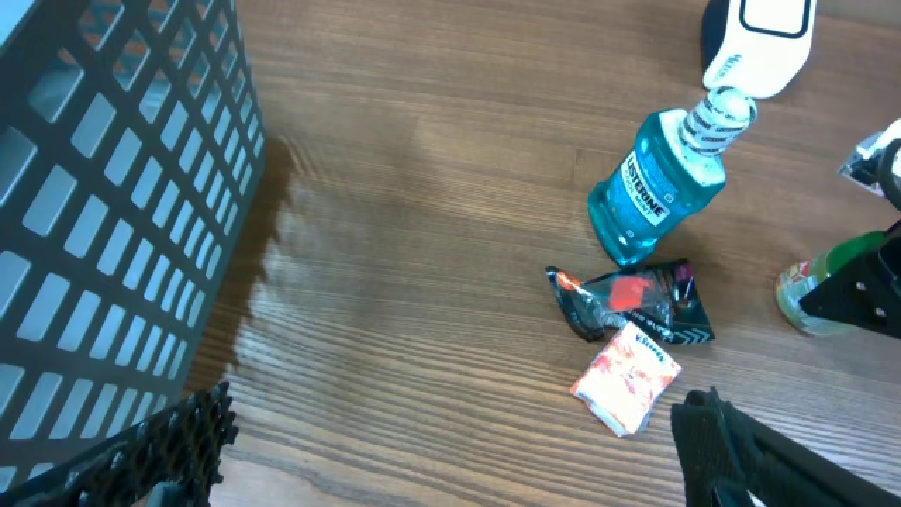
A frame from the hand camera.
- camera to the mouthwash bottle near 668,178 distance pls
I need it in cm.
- 31.5 cm
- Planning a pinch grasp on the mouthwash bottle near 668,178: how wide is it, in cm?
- 6.6 cm
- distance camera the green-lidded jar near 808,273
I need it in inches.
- 14.8 in
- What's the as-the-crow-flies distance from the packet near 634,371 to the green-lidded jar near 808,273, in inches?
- 7.0 in
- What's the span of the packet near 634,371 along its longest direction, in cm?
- 7.3 cm
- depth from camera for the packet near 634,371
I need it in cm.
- 34.8 cm
